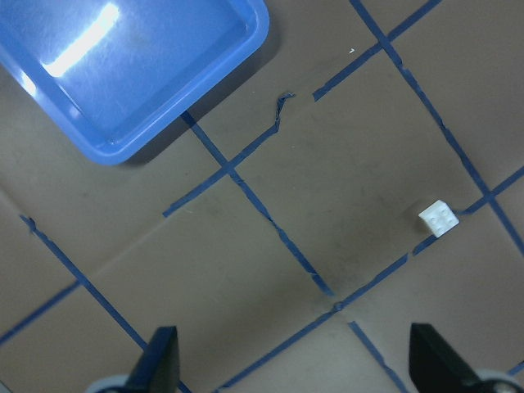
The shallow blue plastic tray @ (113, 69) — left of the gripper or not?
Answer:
Yes.
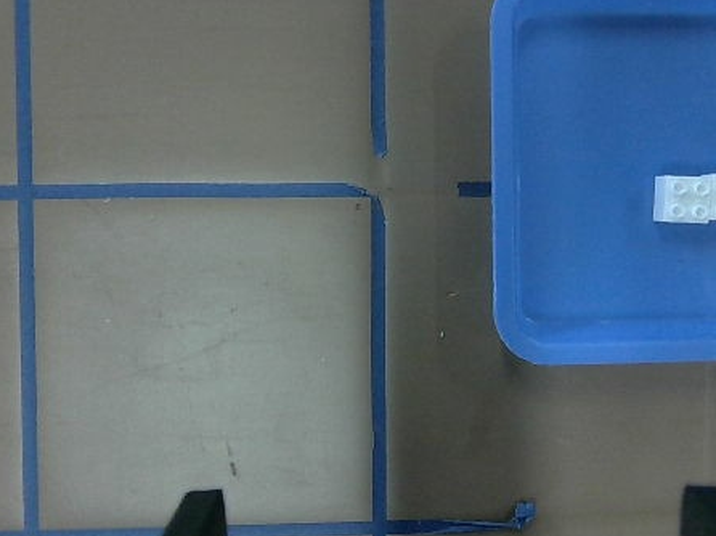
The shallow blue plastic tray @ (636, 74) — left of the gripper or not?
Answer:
No.
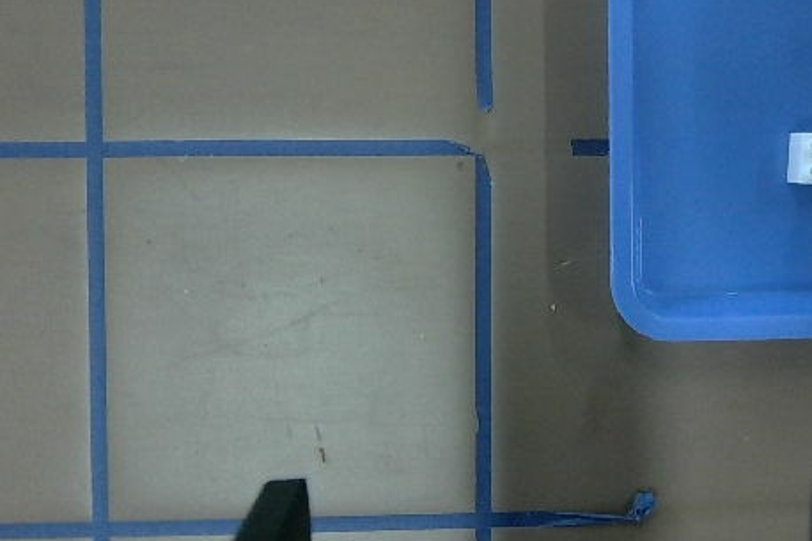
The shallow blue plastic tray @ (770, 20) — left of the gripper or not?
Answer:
No.
